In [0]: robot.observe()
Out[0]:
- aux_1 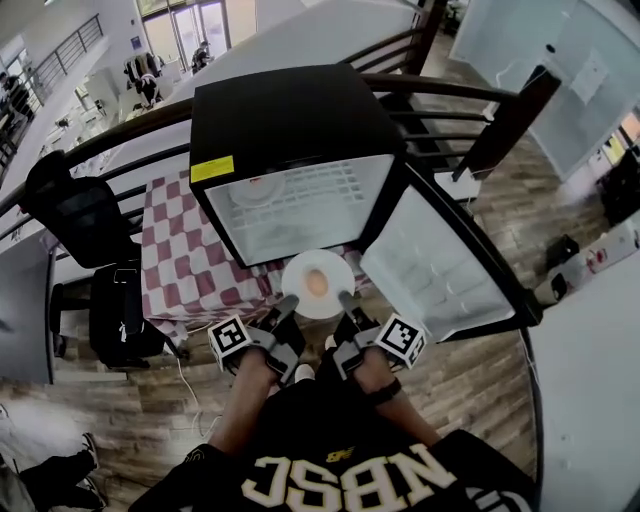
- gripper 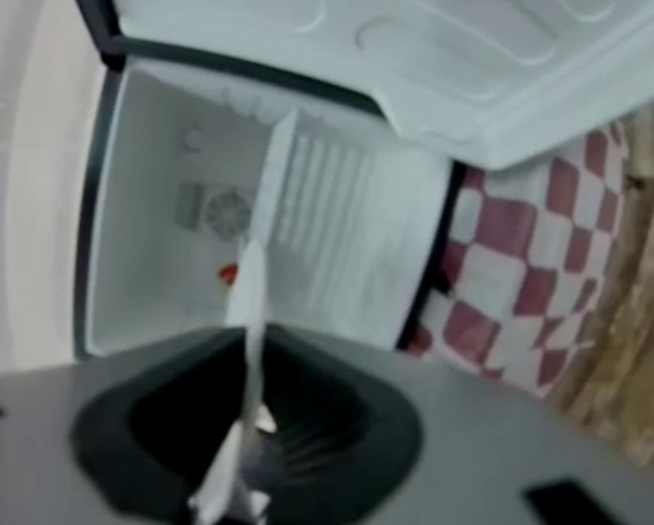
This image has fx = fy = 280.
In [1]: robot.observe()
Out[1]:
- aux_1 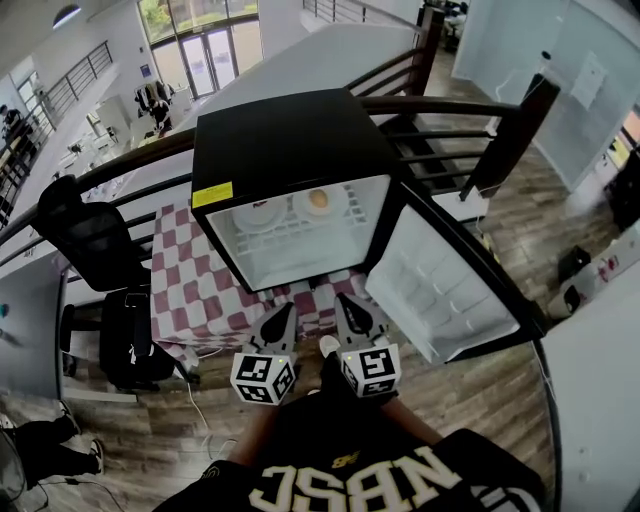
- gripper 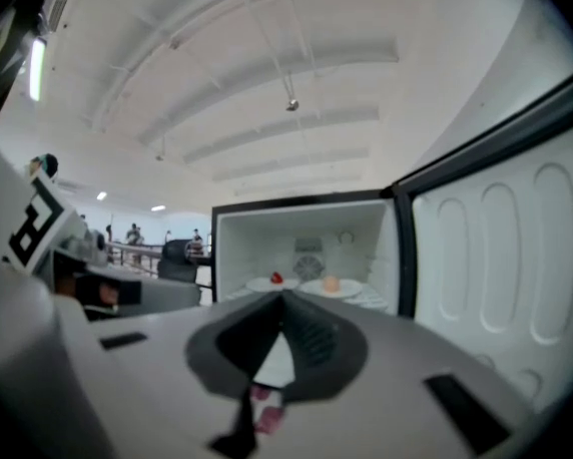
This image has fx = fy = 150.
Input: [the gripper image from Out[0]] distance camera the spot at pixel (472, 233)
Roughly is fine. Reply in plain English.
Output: The estimated depth of the spot at pixel (472, 233) from the camera is 15 in.
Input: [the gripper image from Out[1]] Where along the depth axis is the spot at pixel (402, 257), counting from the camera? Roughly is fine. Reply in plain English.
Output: From the look of it, the spot at pixel (402, 257) is 8 in from the camera.
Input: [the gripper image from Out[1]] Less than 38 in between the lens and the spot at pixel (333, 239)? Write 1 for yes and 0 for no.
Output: 1
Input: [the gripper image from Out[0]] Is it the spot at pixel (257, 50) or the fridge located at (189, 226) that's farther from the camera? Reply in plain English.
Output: Looking at the spot at pixel (257, 50) and the fridge located at (189, 226), the one further back is the fridge located at (189, 226).
